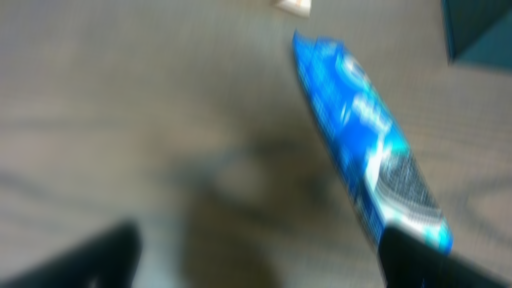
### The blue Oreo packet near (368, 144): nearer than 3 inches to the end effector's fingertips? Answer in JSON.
{"estimate": false}

